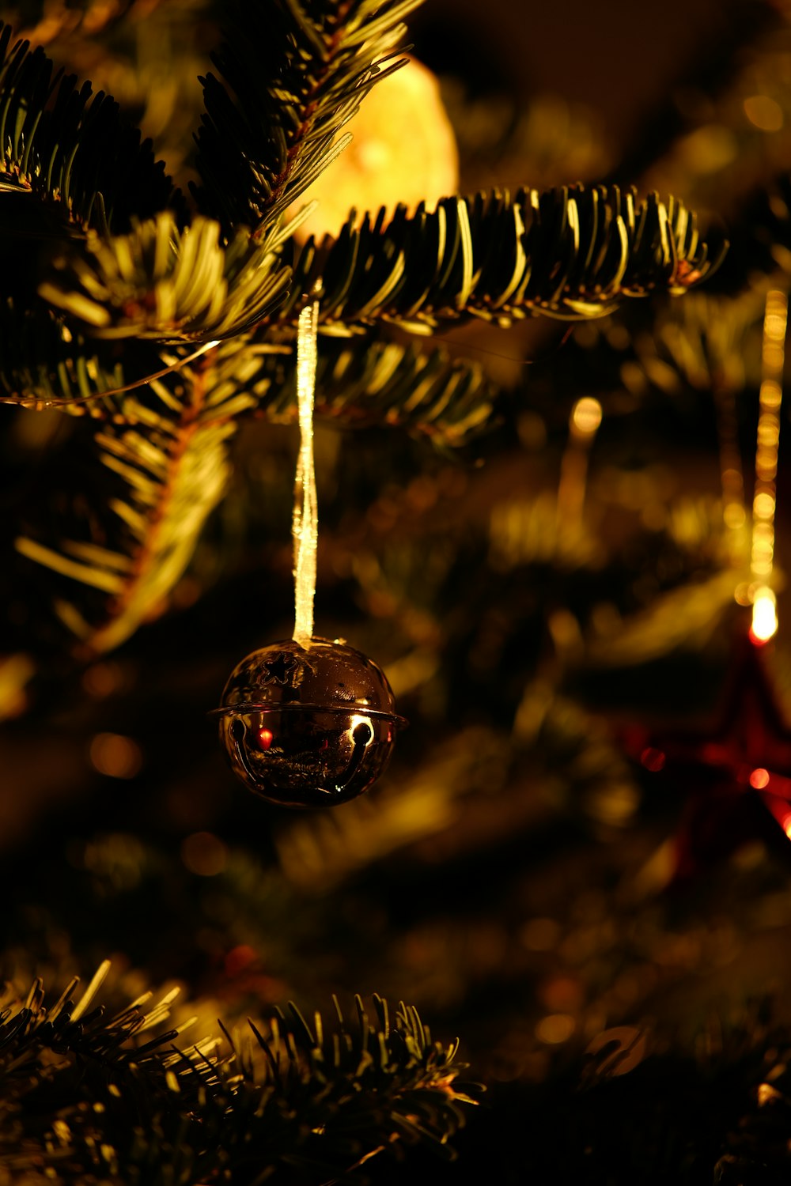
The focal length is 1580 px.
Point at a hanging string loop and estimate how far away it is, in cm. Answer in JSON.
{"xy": [304, 478], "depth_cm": 36.9}
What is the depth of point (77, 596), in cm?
42.1
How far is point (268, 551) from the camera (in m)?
0.496
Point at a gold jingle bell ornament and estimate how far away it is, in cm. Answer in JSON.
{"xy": [304, 676], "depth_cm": 34.8}
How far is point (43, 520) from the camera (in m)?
0.422
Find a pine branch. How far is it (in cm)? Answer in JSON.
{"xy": [501, 258], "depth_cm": 34.7}
